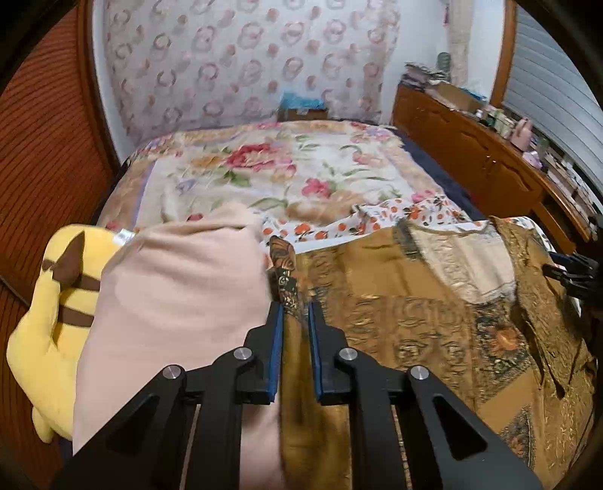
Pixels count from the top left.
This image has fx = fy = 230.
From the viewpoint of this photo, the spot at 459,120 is 1098 millimetres away.
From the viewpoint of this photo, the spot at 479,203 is 1150 millimetres away.
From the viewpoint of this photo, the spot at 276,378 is 72 millimetres away.
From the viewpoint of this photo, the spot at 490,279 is 185 millimetres away.
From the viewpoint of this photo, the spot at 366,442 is 41 millimetres away.
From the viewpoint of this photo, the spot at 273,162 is 824 millimetres away.
